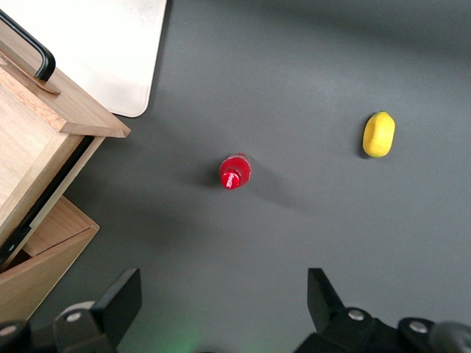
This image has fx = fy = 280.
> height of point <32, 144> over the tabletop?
21.3 cm
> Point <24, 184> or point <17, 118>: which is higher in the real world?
Point <24, 184>
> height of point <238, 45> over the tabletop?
0.0 cm
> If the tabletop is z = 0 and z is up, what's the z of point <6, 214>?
29.4 cm
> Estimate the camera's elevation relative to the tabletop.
58.4 cm
